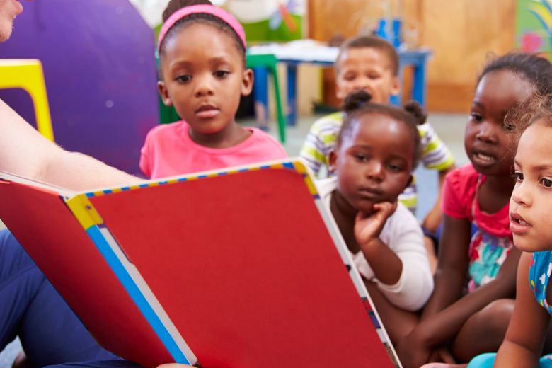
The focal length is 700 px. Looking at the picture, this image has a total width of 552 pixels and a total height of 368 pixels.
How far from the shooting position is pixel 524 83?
1.37m

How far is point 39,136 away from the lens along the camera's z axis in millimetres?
1066

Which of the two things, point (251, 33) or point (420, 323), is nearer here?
point (420, 323)

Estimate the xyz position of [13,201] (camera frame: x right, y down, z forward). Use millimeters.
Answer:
(-285, 19, 779)

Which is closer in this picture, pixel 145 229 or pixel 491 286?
pixel 145 229

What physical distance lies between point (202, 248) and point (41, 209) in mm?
182

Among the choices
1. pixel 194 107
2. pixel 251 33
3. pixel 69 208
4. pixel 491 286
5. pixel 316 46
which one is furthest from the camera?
pixel 251 33

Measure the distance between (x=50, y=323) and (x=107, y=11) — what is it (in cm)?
175

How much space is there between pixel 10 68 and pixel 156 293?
1.66 metres

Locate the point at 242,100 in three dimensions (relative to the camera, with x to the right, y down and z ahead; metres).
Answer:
(-0.25, -0.63, 5.28)

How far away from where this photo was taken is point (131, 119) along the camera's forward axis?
2.62 metres

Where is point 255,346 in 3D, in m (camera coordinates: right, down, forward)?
(-0.02, 0.17, 0.73)

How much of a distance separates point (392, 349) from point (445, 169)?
147 cm

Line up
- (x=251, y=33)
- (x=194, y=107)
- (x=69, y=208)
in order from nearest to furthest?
(x=69, y=208), (x=194, y=107), (x=251, y=33)

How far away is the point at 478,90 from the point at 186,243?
941 mm

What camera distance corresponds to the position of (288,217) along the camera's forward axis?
2.01 feet

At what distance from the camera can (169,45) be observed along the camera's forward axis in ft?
5.52

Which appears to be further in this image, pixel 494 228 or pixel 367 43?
pixel 367 43

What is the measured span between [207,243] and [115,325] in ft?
0.73

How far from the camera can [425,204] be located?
2756mm

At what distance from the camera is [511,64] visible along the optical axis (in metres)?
1.40

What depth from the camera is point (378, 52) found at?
2321 millimetres

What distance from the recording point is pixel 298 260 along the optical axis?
64cm
